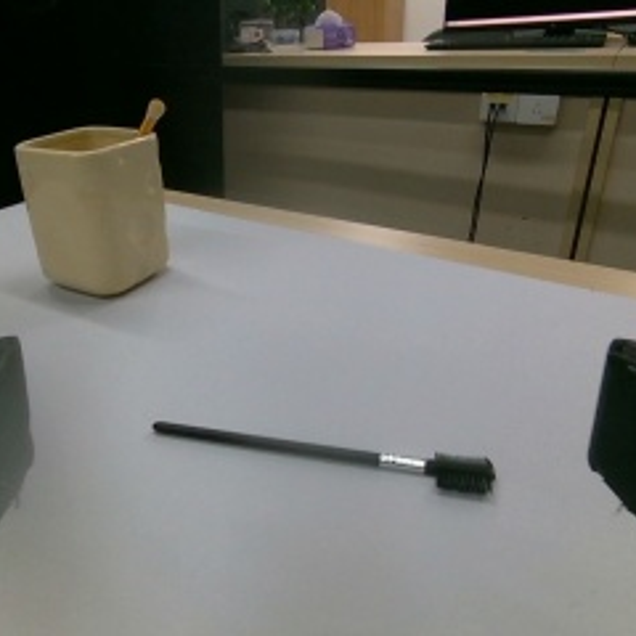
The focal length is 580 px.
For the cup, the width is 9.7cm.
